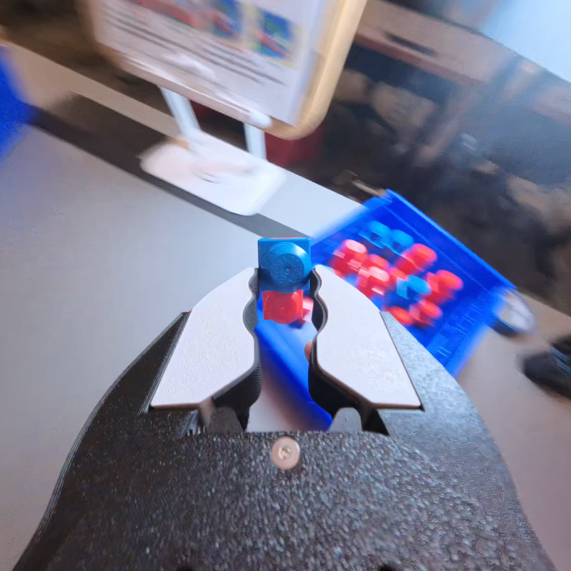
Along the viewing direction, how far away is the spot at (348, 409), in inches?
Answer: 2.4in
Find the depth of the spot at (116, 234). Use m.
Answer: 0.373m
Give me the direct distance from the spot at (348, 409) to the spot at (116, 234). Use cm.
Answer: 43.3cm
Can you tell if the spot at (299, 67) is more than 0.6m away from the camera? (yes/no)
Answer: no
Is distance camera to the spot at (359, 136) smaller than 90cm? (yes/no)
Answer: no
